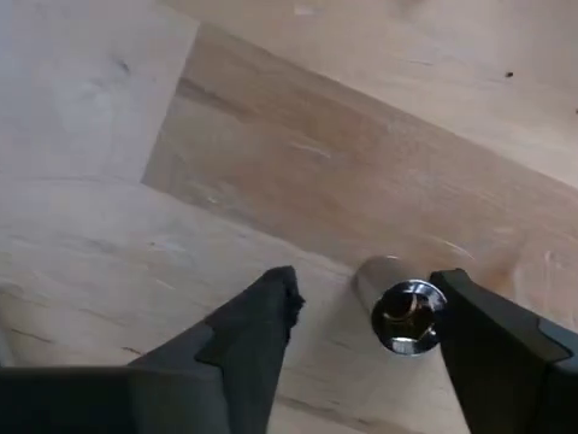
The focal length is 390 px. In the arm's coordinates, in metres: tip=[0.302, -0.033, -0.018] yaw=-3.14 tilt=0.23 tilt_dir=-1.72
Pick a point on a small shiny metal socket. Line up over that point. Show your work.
Small shiny metal socket: pixel (406, 317)
Going straight down, the gripper lands at: (365, 284)
Offset right in the image ≈ 0.006 m
Offset up in the image ≈ 0.000 m
Image right, in the arm's axes = (cos(yaw), sin(yaw)) = (cos(-3.14), sin(-3.14)) = (-1.000, -0.002)
Image up, in the arm's axes = (-sin(yaw), cos(yaw)) = (0.002, -1.000)
Move = offset right × image right + offset up × image up = 0.006 × (-1.000, -0.002) + 0.000 × (0.002, -1.000) = (-0.006, 0.000) m
Target = tip + move = (0.302, -0.033) + (-0.006, 0.000) = (0.296, -0.033) m
Distance to move = √((-0.006)² + 0.000²) = 0.006 m
Already lined up (within 0.02 m)? 0.006 < 0.02, so yes
